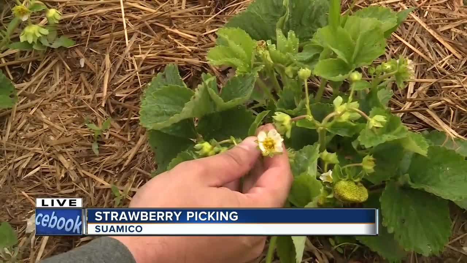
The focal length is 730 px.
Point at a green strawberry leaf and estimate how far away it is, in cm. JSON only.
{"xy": [174, 105], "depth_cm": 61.3}
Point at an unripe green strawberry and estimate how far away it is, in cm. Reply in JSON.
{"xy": [350, 191], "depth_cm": 54.6}
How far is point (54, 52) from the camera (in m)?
0.745
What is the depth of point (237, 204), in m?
0.515
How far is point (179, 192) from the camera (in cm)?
51.4
